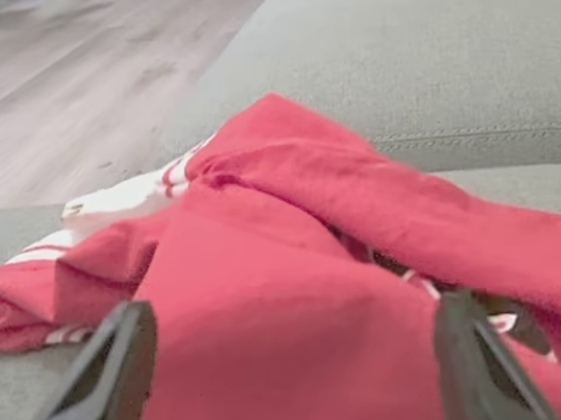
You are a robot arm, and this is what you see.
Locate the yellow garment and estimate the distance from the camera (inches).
Not visible.
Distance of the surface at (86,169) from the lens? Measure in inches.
58.2in.
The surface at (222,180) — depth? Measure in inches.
11.1in.
